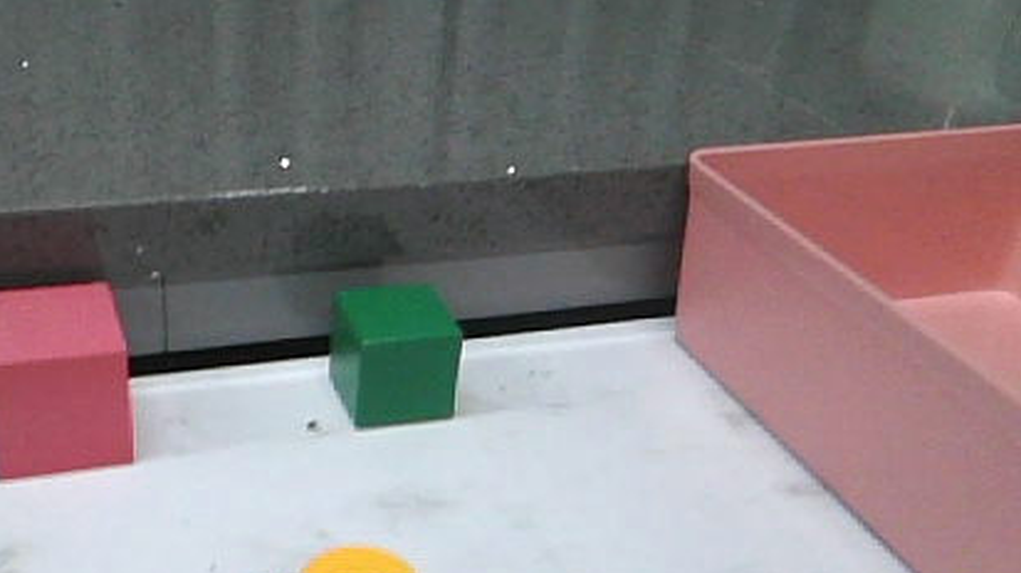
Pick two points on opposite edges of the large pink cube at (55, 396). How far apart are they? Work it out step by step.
Actual size ~ 8.1 cm
Endpoints: (42, 287), (65, 471)
Size in the image = sqrt((65 - 42)**2 + (471 - 287)**2) = 185 px
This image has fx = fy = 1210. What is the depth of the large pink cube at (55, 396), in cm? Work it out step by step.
Depth = focal length * actual size / size in the image = 1210 * 8.1 / 185 = 53.0 cm
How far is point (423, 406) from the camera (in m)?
0.559
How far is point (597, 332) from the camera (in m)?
0.642
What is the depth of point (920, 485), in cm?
47.4
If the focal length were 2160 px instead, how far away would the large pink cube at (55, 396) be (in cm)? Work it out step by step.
Depth = focal length * actual size / size in the image = 2160 * 8.1 / 185 = 94.6 cm
